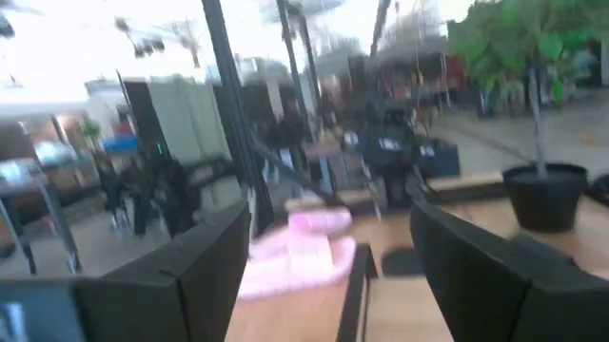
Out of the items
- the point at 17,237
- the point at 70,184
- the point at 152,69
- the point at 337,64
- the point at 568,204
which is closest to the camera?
the point at 568,204

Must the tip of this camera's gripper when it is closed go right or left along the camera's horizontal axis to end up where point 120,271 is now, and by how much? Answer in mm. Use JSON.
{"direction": "left", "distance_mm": 48}

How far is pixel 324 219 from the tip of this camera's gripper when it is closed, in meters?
0.59

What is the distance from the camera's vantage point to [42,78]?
11.888 ft

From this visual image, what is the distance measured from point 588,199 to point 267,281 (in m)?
0.64

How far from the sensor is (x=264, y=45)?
144.88 inches

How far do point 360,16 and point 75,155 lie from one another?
11.479 ft

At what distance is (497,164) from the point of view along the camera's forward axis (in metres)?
2.85

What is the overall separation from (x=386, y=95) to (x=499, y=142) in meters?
3.54

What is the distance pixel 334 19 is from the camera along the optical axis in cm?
367.4

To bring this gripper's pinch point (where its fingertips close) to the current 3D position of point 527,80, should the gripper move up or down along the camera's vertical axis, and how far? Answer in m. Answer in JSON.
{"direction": "up", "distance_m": 0.162}

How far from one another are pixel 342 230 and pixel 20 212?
3.40 m

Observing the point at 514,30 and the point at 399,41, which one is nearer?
the point at 514,30

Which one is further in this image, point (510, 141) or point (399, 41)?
point (399, 41)

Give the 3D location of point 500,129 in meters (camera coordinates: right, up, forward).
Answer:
(2.557, 0.522, 4.011)

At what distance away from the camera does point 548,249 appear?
0.40 meters

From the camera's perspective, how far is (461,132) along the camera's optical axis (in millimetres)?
4167

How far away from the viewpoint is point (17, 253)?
2.61 m

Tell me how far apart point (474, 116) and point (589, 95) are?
1.96 metres

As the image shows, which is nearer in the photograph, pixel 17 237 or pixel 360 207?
pixel 360 207

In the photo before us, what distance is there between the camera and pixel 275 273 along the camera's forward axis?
0.55 m

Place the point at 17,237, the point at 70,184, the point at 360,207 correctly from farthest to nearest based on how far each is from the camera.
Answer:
the point at 70,184
the point at 17,237
the point at 360,207

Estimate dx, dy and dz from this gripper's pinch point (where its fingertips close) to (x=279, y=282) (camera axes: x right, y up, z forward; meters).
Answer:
(-0.055, -0.174, 0.417)

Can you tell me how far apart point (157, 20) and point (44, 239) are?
2939 millimetres

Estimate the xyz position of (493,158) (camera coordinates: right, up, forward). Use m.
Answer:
(1.865, 0.113, 3.047)

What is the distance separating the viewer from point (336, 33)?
373.8cm

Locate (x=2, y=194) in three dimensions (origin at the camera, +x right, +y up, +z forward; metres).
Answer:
(-2.592, -0.213, 2.622)
